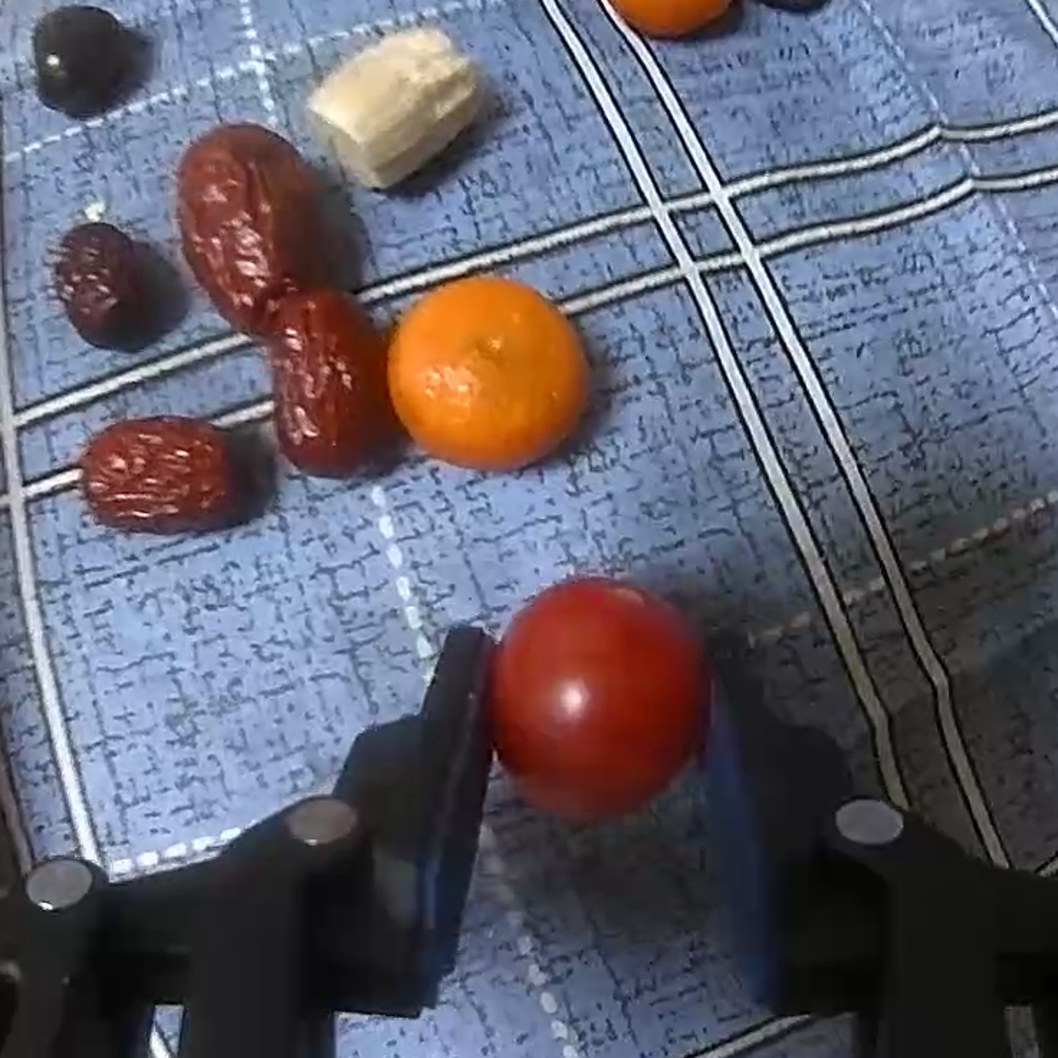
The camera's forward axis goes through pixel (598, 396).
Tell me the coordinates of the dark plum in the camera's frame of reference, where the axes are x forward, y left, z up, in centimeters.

(16.2, 11.4, 8.2)

